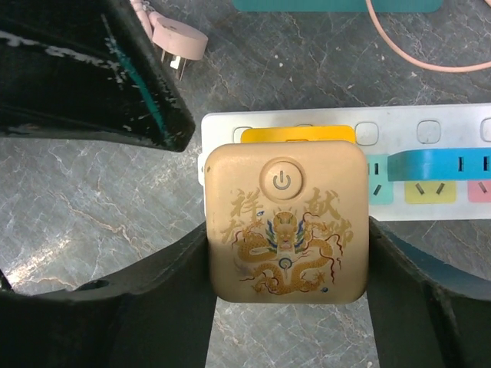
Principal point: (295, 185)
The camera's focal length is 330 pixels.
(1) position of the white power strip wrt camera, x right, y down, z forward, units cm?
Solution: [10.2, -4.7, 22.0]
